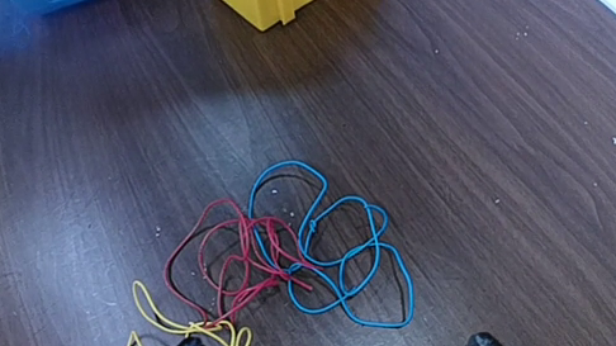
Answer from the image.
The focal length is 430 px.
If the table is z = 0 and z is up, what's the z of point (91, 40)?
0.00 meters
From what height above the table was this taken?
0.28 meters
